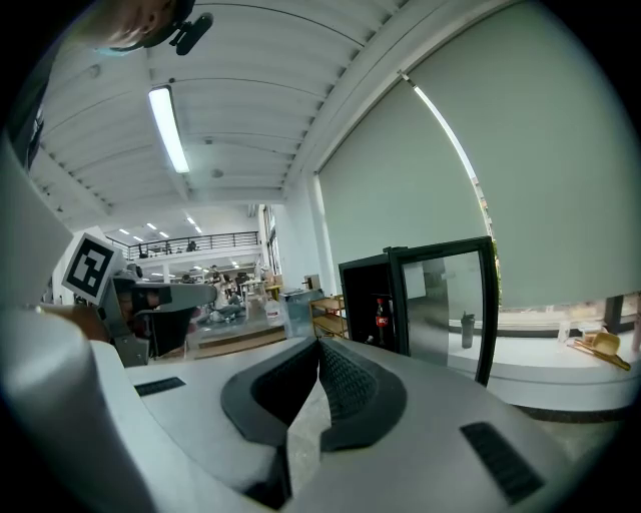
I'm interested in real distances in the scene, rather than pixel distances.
how far is it point x=244, y=345 to point x=389, y=213
Round it. 2.6 meters
What distance is point x=282, y=134 from the camera at? Round it. 1.7 meters
How much distance separates the camera from point x=404, y=224? Round it. 1.2 meters
Distance from camera to point x=202, y=190: does it exceed 5.6 meters? True or false? False
Point x=389, y=213 and point x=244, y=345: which one is nearer to the camera? Point x=389, y=213
What's the spatial distance between point x=282, y=134 and point x=404, y=224? Round it. 2.0 meters
